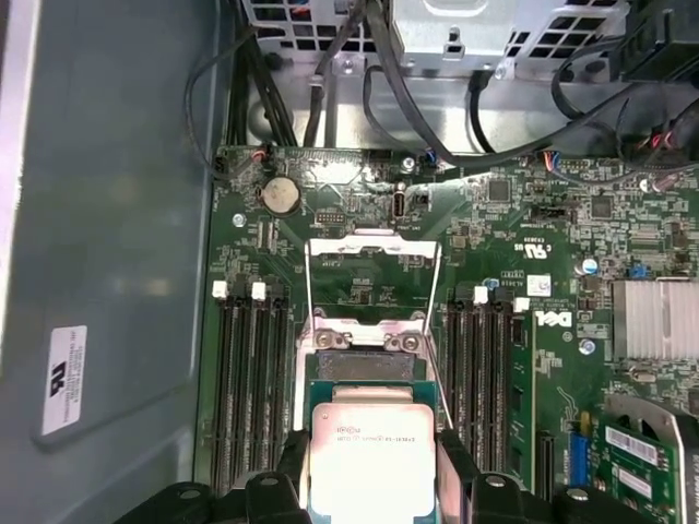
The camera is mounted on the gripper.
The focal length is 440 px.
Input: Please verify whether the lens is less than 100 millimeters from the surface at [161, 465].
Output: No.
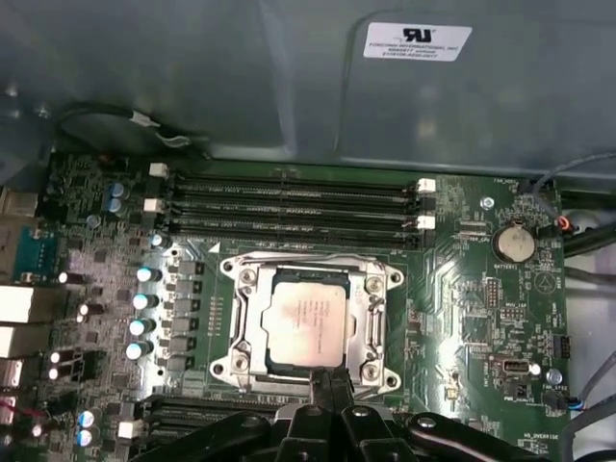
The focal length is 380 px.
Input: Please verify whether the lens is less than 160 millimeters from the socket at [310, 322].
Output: No.
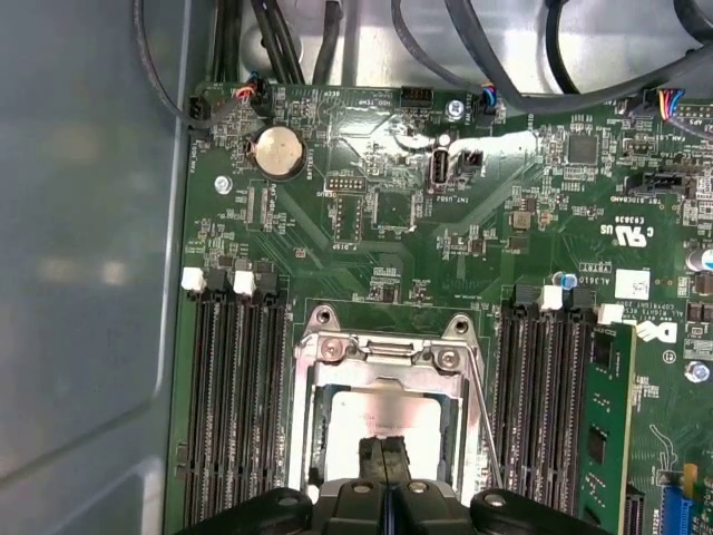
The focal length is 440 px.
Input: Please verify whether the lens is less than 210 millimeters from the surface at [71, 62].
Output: Yes.
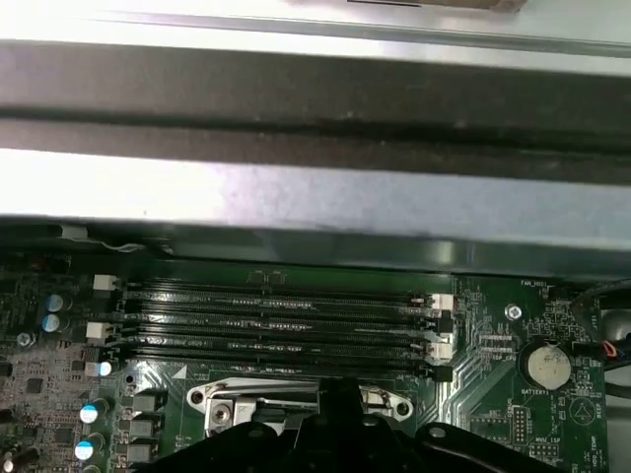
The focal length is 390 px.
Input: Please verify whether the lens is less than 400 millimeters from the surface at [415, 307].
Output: Yes.
